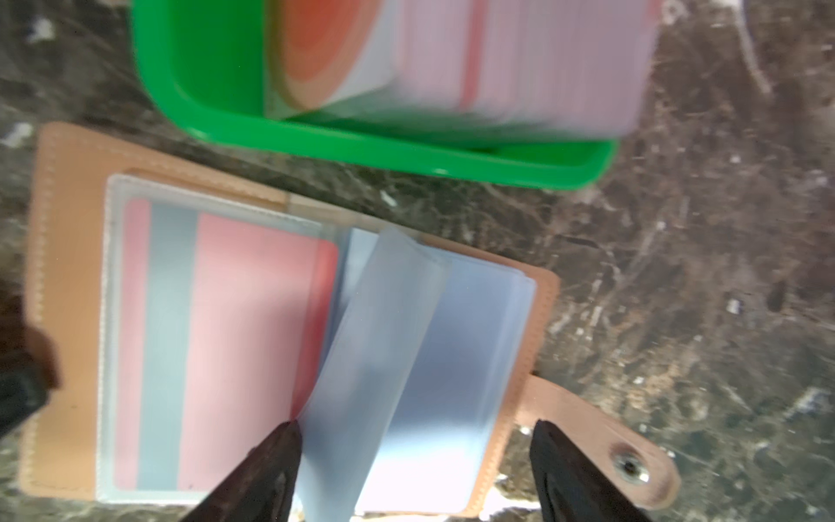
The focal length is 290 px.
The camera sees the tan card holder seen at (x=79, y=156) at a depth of three inches.
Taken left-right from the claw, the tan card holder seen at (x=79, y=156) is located four inches to the left.
